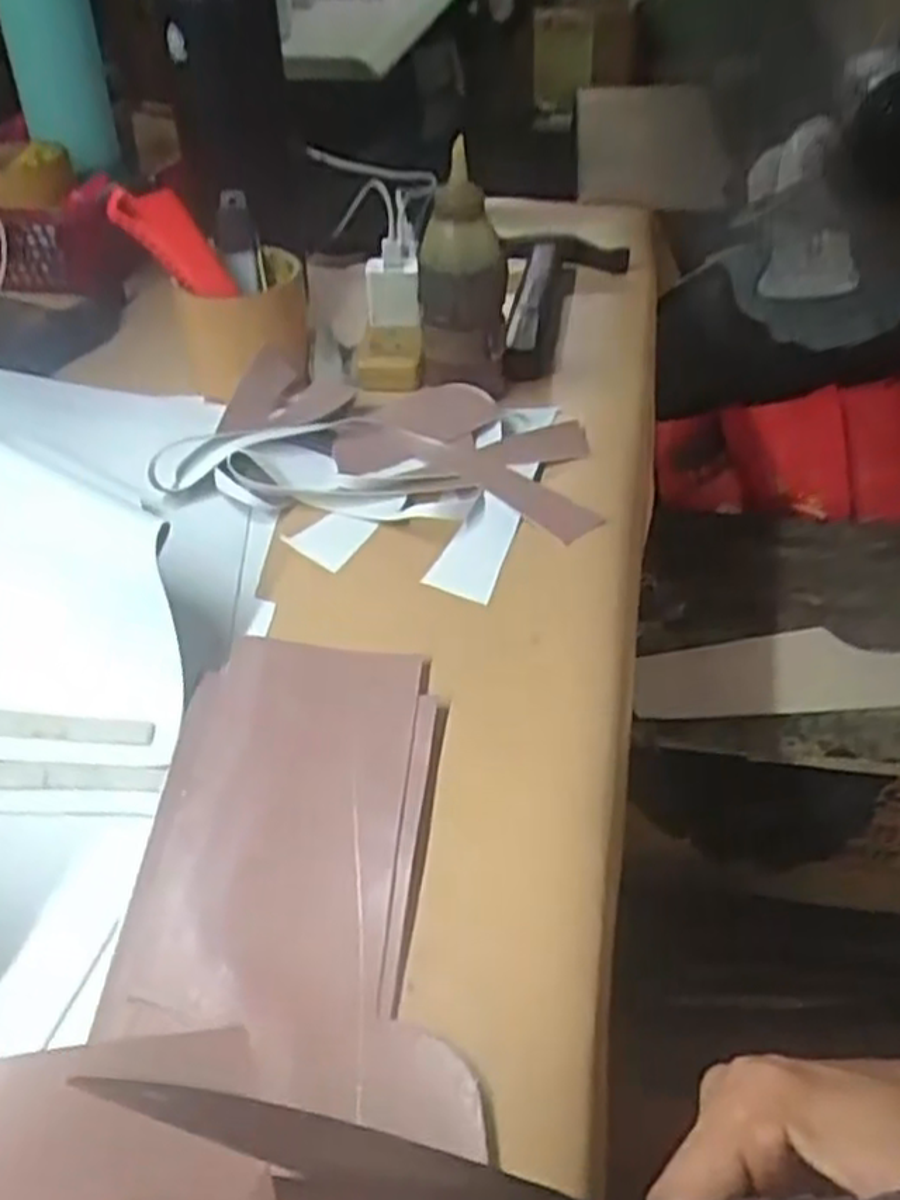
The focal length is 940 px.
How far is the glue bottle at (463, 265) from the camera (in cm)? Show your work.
Opposite edges: (461, 133), (461, 383)
Real span ~ 14.4 cm
Span in pixels = 383 - 133 = 250 px
Distance = focal length * real span / span in pixels = 940 * 14.4 / 250 = 54.1 cm
